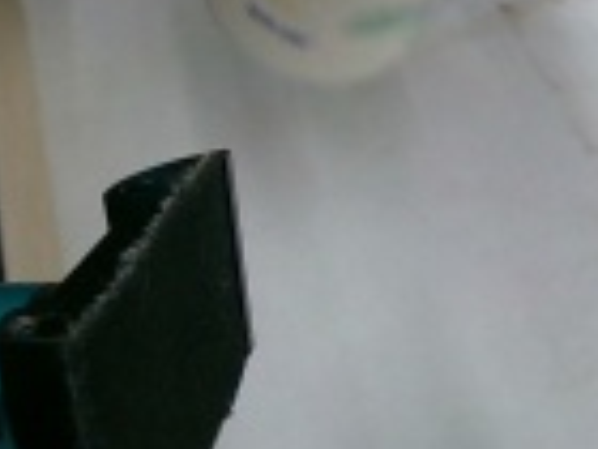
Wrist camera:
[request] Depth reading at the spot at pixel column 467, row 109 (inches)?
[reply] Around 10.3 in
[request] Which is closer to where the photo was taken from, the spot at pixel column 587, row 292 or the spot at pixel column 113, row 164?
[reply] The spot at pixel column 587, row 292
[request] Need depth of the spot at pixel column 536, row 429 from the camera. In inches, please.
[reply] Around 8.0 in
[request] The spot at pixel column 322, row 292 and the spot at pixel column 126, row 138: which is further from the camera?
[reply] The spot at pixel column 126, row 138
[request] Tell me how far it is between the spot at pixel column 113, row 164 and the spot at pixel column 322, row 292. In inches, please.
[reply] Around 2.9 in
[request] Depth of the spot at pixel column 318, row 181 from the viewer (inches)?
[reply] Around 10.0 in
